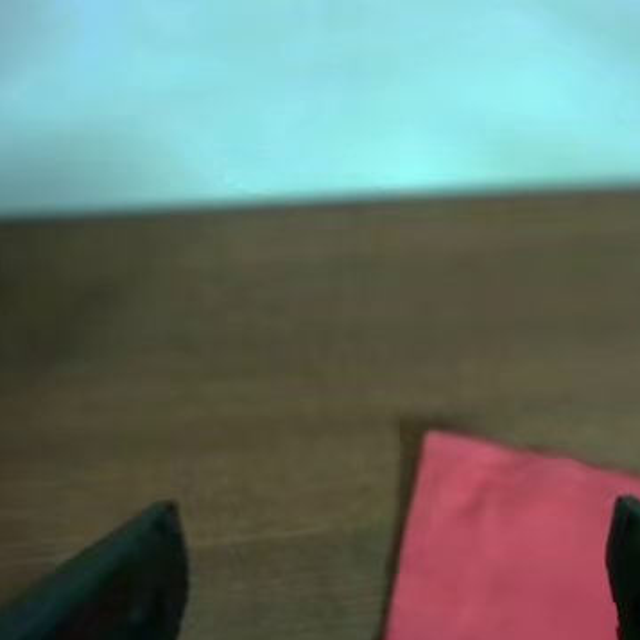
Q1. Estimate how far from the lens the cloth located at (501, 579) is. A rough figure will do.
A1. I'd say 24 centimetres.

Q2. For alignment with the cloth, what lateral step should the arm take? A rough figure will do.
A2. That's 4 centimetres right.

Q3. If I want the jaws centered on the cloth vertically in the wrist view, how far up or down do I go? A rough figure will do.
A3. Just 13 centimetres down.

